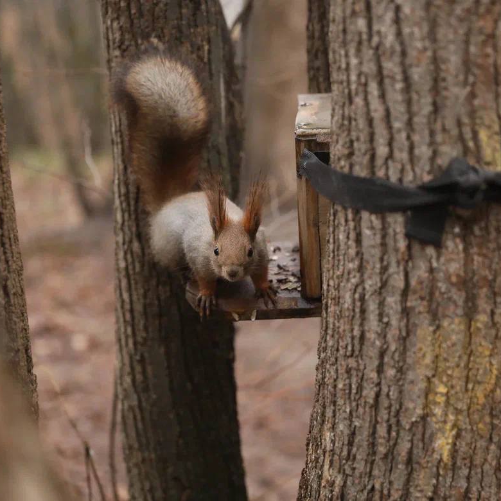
Question: Give me the depth of the squirrel. [m] Use a full sentence.
Answer: Measured from the camera, the squirrel is 1.33 m away.

Question: Please identify which of the spot at pixel 150,26 and the spot at pixel 431,188 is nearest the camera. Use a full sentence.
Answer: Comparing the spot at pixel 150,26 and the spot at pixel 431,188, the smaller distance from the camera belongs to the spot at pixel 431,188.

Question: Distance of the wooden plank seen at 307,234 from the lens (m)? Use a full sentence.
Answer: From where the picture was taken, the wooden plank seen at 307,234 is about 1.15 m away.

Question: What is the distance between the camera and the spot at pixel 425,140 (m)? Use a full sentence.
Answer: The depth of the spot at pixel 425,140 is 0.91 m.

Question: What's the distance from my viewpoint to the spot at pixel 146,40 (m)? Use a full sentence.
Answer: The spot at pixel 146,40 lies at roughly 1.28 m from the camera.

Question: What is the distance between the spot at pixel 146,40 and the wooden plank seen at 307,234, measured point to point (m)? Use a full sentence.
Answer: The direct distance between the spot at pixel 146,40 and the wooden plank seen at 307,234 works out to 0.30 m.

